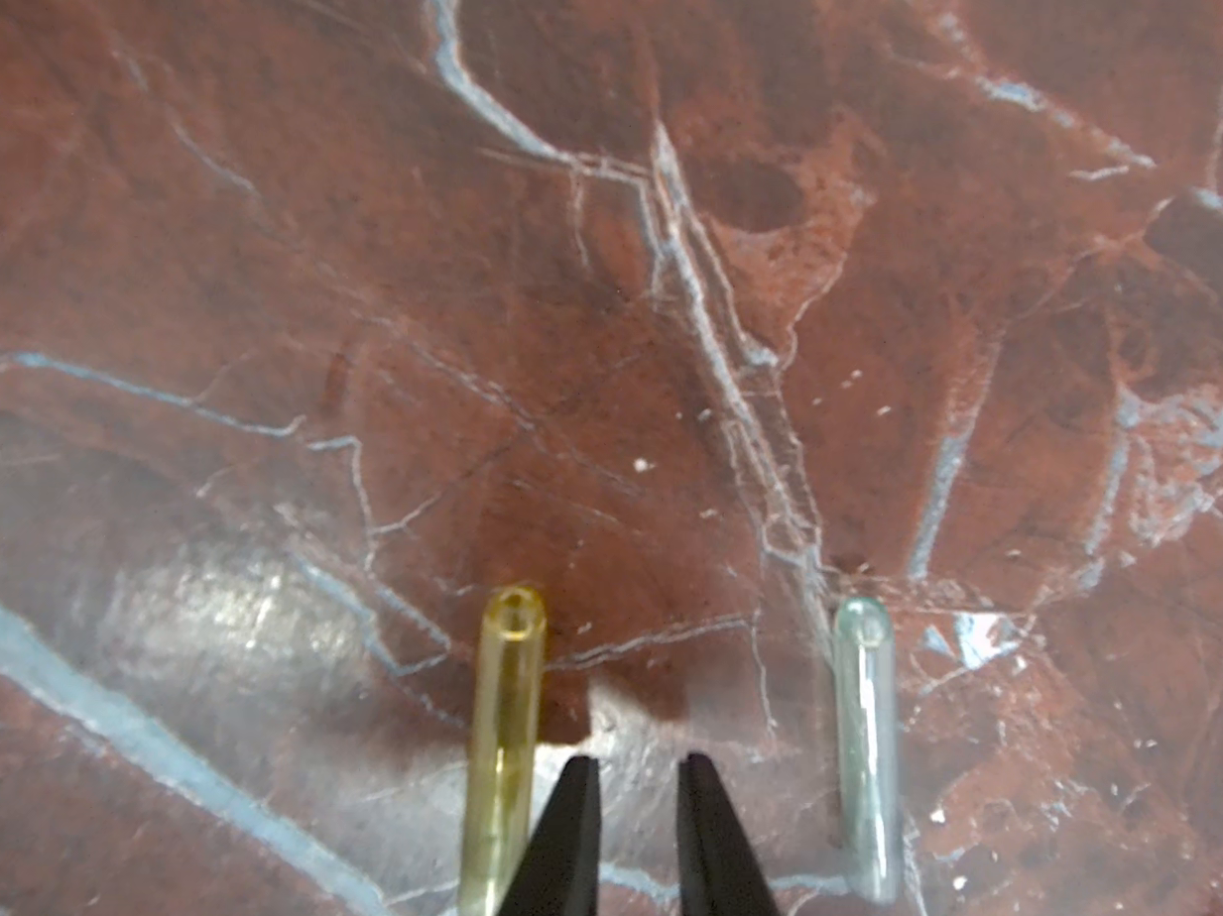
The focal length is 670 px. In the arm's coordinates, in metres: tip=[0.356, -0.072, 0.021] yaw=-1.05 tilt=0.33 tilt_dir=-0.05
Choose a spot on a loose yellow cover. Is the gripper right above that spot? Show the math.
Loose yellow cover: at (509, 745)
Where the gripper would land: (625, 742)
Error right in the picture ≈ -0.018 m
Error up in the picture ≈ 0.005 m
Picture right, in the arm's axes = (cos(yaw), sin(yaw)) = (cos(-1.05), sin(-1.05)) = (0.498, -0.867)
Picture up, in the arm's axes = (-sin(yaw), cos(yaw)) = (0.867, 0.498)
Move = error right × picture right + error up × picture up = -0.018 × (0.498, -0.867) + 0.005 × (0.867, 0.498) = (-0.005, 0.018) m
Goal = tip + move = (0.356, -0.072) + (-0.005, 0.018) = (0.351, -0.054) m
Distance to move = √((-0.005)² + 0.018²) = 0.019 m
Lined up (within 0.02 m)? 0.019 < 0.02, so yes
